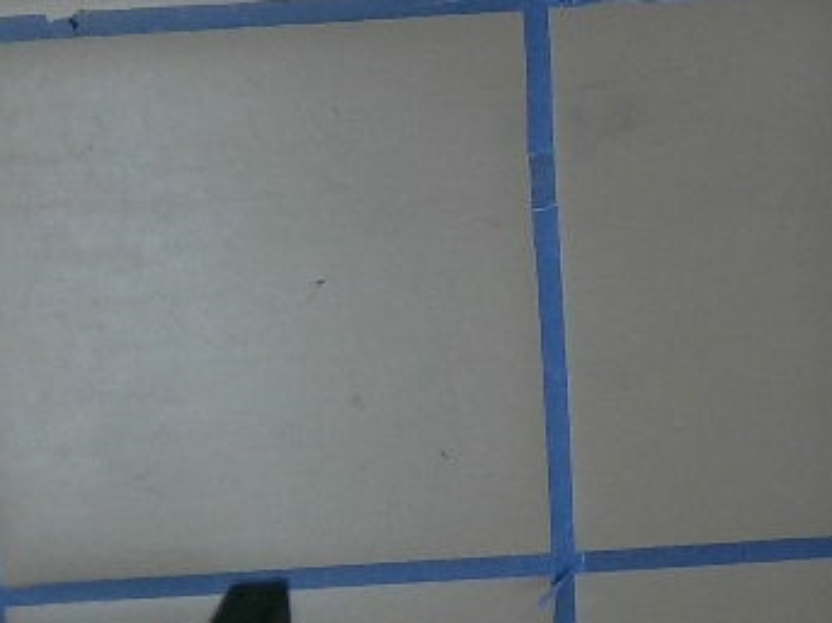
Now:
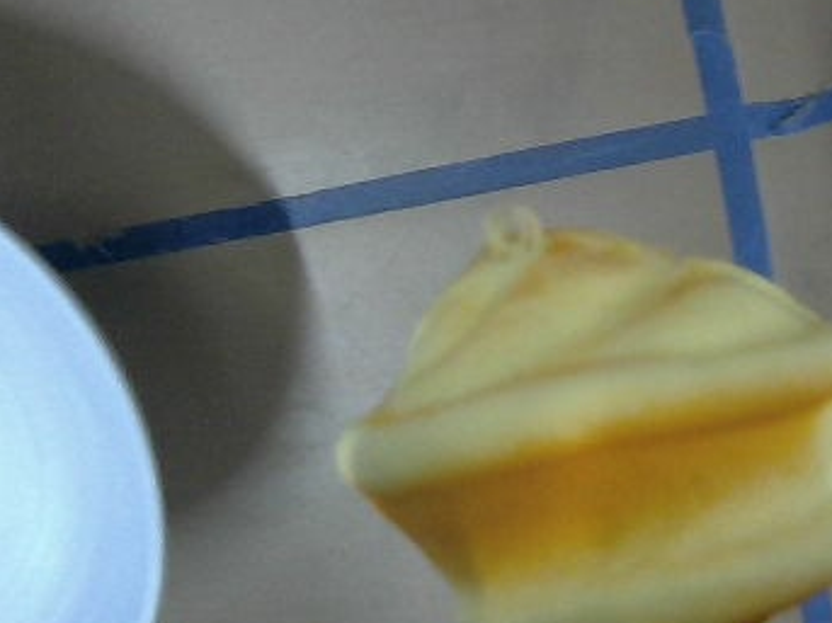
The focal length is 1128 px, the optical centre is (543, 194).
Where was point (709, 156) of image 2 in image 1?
[519, 15]
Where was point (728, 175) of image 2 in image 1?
[530, 31]
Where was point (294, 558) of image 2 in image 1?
[166, 298]
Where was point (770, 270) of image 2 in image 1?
[551, 105]
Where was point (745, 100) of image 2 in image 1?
out of view
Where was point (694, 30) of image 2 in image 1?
out of view
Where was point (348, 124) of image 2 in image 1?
out of view
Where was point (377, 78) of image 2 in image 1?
out of view
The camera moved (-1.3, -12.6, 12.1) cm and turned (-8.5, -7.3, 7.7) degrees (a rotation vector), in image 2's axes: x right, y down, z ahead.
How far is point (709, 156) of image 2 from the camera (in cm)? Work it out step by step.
In image 1: (519, 15)
Lens distortion: small
Without the rotation = (519, 15) rotated by (8.5, 7.3, -7.7) degrees = (628, -168)
Parallax in y = -168 - 156 = -324 px
Pixels from centre = -168 - 194 = -362 px
Depth = (focal length * move down - pixels from centre * move ahead) / parallax = (1128 * (-12.6) - (-362) * 12.1) / (-324) = (-14212.8 - (-4380.2)) / (-324) = -9832.6 / (-324) = 30.3 cm
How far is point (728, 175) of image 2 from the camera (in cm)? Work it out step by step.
In image 1: (530, 31)
Lens distortion: small
Without the rotation = (530, 31) rotated by (8.5, 7.3, -7.7) degrees = (642, -153)
Parallax in y = -153 - 175 = -328 px
Pixels from centre = -153 - 194 = -347 px
Depth = (focal length * move down - pixels from centre * move ahead) / parallax = (1128 * (-12.6) - (-347) * 12.1) / (-328) = (-14212.8 - (-4198.7)) / (-328) = -10014.1 / (-328) = 30.5 cm
